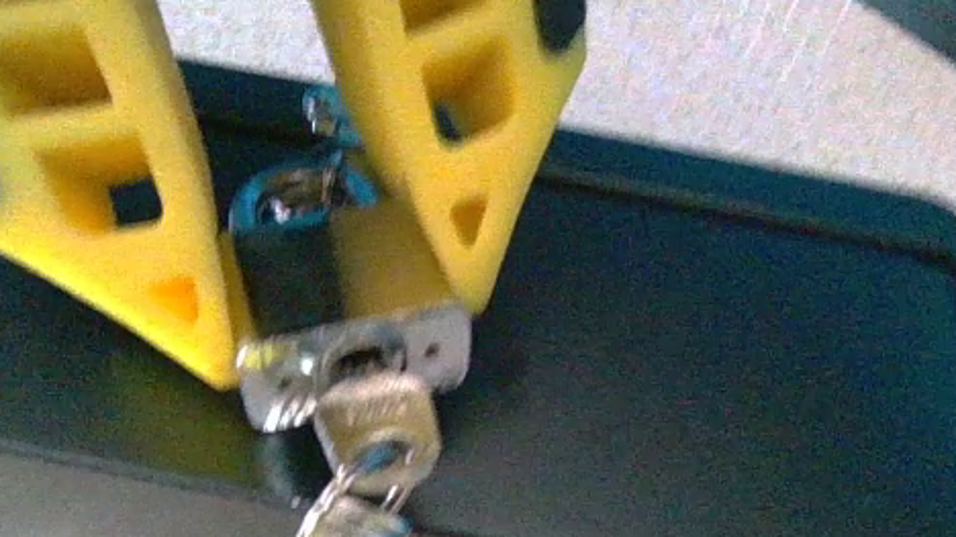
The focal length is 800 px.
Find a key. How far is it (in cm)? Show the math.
Position in the image: (374, 421)
Edges: (377, 372), (377, 495)
Size in the image = 495 - 372 = 123 px
Real size ≈ 1.6 cm
Distance from the camera = focal length · real size / size in the image = 800 · 1.6 / 123 = 10.4 cm
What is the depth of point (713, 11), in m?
0.495
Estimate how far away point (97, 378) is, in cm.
11.9
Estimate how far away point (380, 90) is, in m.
0.090
